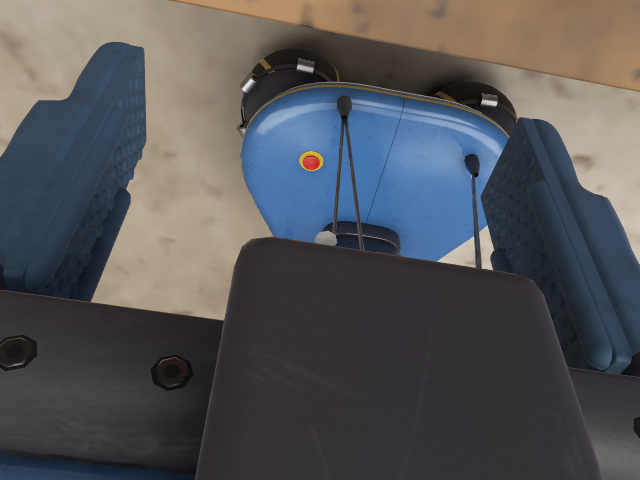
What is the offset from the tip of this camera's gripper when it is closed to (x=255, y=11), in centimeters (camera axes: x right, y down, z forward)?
(-3.7, -9.3, 15.8)

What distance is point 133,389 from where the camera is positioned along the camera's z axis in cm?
6.6

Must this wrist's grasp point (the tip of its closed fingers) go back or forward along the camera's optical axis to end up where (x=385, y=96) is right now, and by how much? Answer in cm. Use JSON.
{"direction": "forward", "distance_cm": 91.6}

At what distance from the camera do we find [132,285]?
1843 millimetres

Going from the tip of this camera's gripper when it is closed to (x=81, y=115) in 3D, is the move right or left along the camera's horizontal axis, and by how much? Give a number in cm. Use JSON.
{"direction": "left", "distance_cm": 4.9}

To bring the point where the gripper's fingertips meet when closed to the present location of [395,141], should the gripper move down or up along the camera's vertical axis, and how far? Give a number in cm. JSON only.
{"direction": "up", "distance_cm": 15.9}

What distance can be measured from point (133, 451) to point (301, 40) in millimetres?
1288

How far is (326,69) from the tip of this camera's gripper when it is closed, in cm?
106.7

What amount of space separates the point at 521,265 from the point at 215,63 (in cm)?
127.2

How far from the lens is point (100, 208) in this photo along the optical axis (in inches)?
4.88

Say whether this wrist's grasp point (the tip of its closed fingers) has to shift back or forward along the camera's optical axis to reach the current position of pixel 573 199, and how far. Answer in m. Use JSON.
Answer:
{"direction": "back", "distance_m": 0.029}

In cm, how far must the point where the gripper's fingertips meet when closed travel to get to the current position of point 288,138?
98.1

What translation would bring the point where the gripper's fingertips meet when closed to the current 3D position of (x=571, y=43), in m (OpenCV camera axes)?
(0.136, -0.078, 0.166)

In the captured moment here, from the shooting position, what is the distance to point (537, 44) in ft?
1.057

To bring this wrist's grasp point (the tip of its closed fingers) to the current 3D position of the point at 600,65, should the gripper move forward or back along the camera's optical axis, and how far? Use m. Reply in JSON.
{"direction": "forward", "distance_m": 0.174}

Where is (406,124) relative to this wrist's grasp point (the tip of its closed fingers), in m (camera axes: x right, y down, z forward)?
(0.160, -0.186, 0.936)

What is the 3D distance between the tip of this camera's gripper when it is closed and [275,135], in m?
0.980

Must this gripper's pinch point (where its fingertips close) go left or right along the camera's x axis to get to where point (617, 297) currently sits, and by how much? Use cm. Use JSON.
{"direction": "right", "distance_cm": 5.2}

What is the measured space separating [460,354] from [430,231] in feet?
4.101

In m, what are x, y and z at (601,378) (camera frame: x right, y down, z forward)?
(0.039, 0.019, 0.080)
